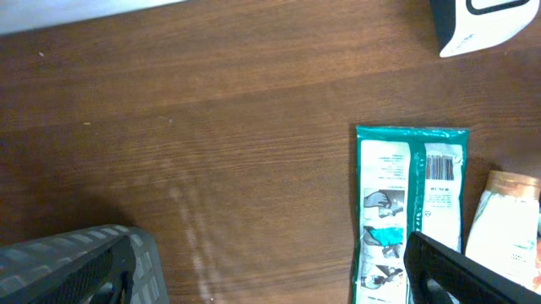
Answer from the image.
Input: Name the horizontal side of the green packet, as seen in the picture, where the gripper is.
Output: left
Input: left or right: which way must the barcode shift to be centred horizontally in the frame?
Output: left
